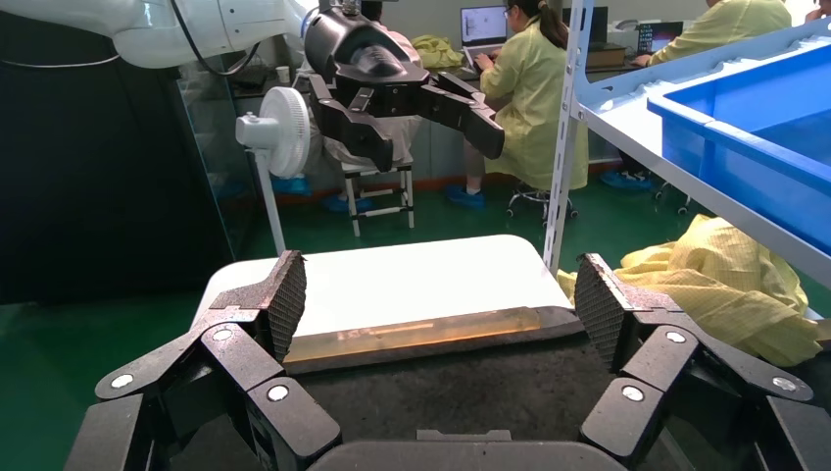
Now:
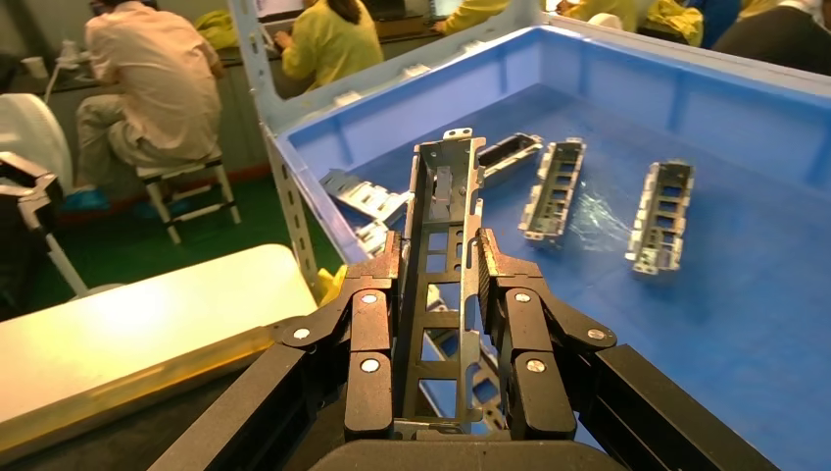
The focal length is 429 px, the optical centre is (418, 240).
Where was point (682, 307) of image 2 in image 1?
out of view
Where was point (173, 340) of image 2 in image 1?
[431, 303]
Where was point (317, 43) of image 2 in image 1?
[522, 66]
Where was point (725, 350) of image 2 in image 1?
out of view
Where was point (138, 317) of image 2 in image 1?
[395, 276]
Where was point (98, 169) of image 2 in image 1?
[310, 160]
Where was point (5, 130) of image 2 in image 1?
[269, 115]
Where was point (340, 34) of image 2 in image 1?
[547, 59]
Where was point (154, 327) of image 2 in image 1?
[411, 288]
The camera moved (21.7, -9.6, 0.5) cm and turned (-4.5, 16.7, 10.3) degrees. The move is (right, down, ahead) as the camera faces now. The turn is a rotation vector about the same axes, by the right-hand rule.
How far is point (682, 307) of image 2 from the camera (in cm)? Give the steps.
Match in image 1: out of view, so can't triangulate
Depth: about 28.7 cm
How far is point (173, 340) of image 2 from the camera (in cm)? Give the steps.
Match in image 1: (431, 303)
Lens distortion: small
Corrected for the turn = (431, 303) rotated by (4.5, -16.7, -10.3) degrees = (313, 278)
Shift in x = 313 - 173 = 140 px
Pixels from centre = 313 - 418 = -105 px
Depth = (focal length * move right - pixels from centre * move ahead) / shift = (429 * 21.7 - (-105) * 0.5) / 140 = (9309.3 - (-52.5)) / 140 = 9361.8 / 140 = 66.9 cm
